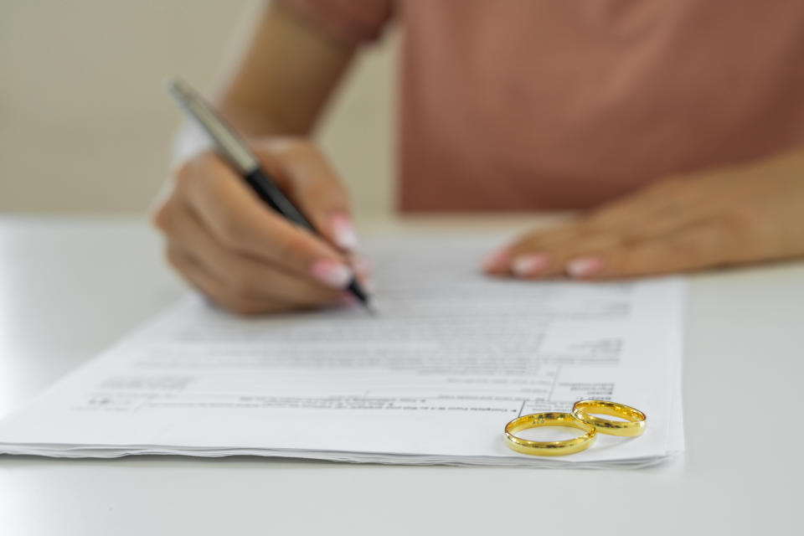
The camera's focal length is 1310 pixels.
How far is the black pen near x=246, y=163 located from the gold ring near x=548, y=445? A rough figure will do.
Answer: My estimate is 0.20 meters.
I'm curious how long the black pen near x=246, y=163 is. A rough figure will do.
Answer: Somewhere around 0.12 meters.
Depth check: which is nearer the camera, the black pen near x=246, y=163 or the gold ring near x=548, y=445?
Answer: The gold ring, by the look of it.
